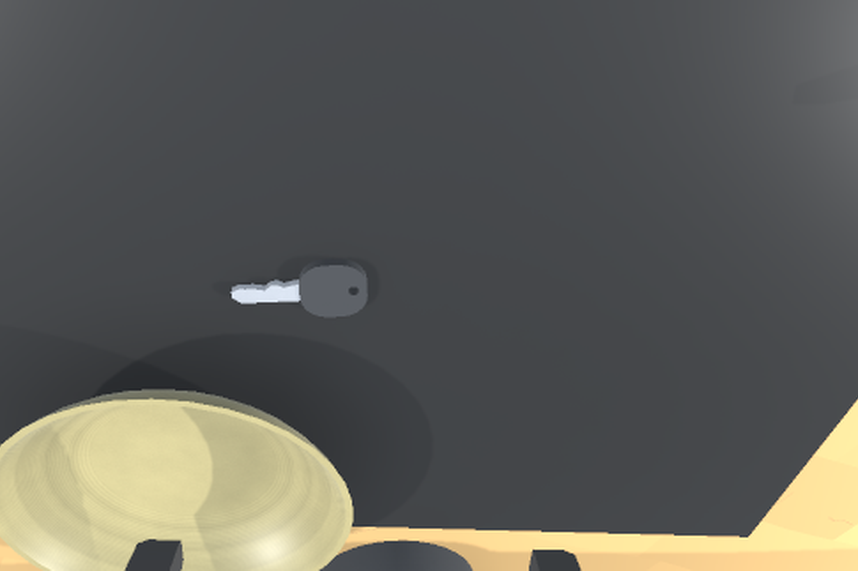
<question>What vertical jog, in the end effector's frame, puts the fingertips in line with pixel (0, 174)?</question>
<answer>2.2 cm up</answer>
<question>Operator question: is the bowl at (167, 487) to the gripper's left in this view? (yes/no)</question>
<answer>yes</answer>
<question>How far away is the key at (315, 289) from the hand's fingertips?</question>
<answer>14.0 cm</answer>
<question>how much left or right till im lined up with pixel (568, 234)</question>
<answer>7.1 cm to the right</answer>
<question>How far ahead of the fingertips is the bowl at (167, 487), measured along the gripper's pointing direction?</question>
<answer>15.5 cm</answer>
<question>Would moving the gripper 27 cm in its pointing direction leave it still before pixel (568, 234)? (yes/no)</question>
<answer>no</answer>
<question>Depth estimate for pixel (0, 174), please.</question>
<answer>22.6 cm</answer>
